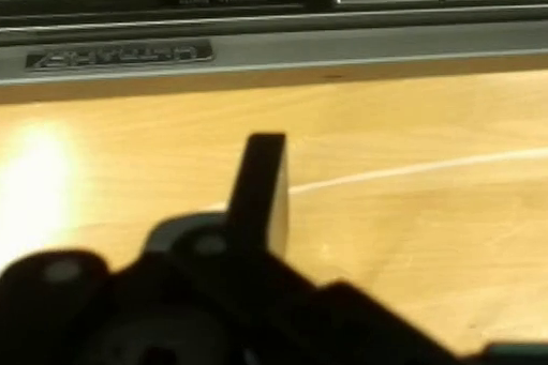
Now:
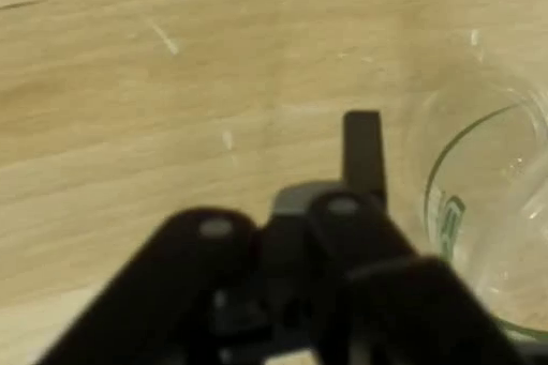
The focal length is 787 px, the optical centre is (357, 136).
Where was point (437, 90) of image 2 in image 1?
[300, 270]
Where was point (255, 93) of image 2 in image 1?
hidden
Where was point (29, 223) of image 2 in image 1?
hidden
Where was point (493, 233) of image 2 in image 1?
hidden
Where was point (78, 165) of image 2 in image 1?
hidden
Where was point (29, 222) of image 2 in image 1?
hidden
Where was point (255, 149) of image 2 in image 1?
hidden
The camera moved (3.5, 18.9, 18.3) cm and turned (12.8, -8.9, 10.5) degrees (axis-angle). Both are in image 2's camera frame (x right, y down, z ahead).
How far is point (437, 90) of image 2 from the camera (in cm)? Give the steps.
In image 1: (300, 270)
Lens distortion: small
Without the rotation = (300, 270) rotated by (-12.8, 8.9, -10.5) degrees = (467, 459)
Shift in y = 459 − 90 = 369 px
Pixels from centre = 459 − 136 = 323 px
Depth = (focal length × move down − pixels from centre × move ahead) / shift = (787 × 18.9 − 323 × 18.3) / 369 = (14874.3 − 5910.9) / 369 = 8963.4 / 369 = 24.3 cm
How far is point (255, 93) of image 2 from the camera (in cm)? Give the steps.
In image 1: hidden, so can't triangulate
Estimated depth ≈ 23.1 cm
